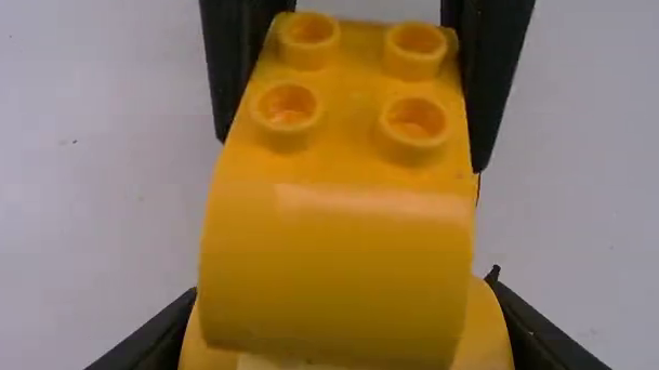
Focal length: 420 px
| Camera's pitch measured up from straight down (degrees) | 31 |
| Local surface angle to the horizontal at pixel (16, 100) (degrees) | 0 |
